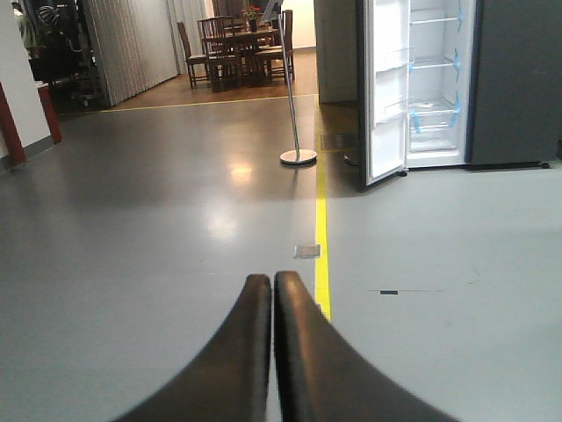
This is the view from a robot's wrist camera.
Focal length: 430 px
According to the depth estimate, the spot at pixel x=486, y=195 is 2.2 meters from the camera.
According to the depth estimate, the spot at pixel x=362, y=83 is 2.2 meters from the camera.
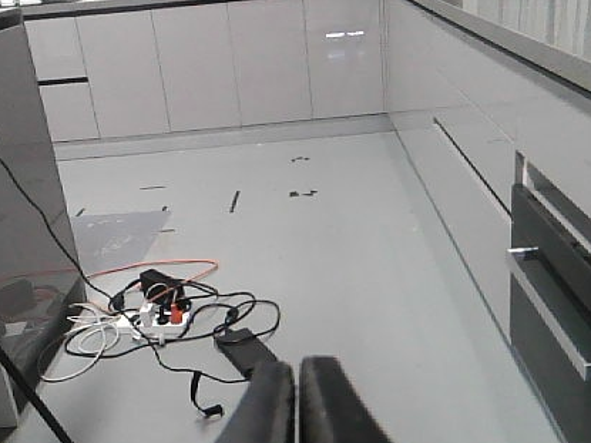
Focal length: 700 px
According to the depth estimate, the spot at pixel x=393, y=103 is 3.5 meters from the camera.
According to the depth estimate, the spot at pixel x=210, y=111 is 3.8 meters from the camera.
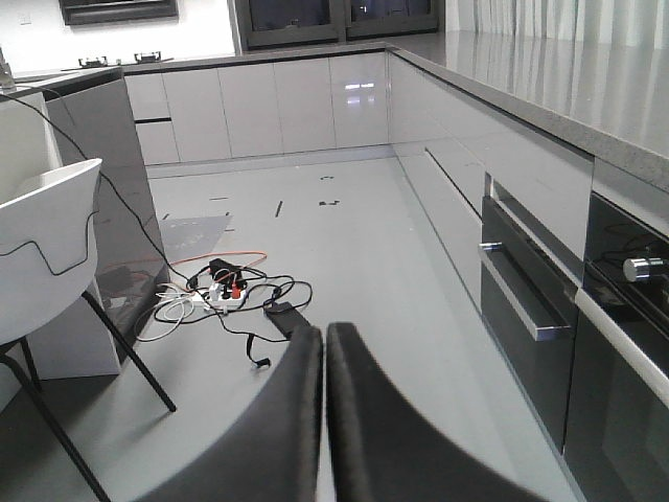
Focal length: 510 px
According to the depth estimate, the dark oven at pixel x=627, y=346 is 0.7 meters from the camera.
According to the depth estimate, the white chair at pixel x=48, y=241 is 1.1 meters from the camera.
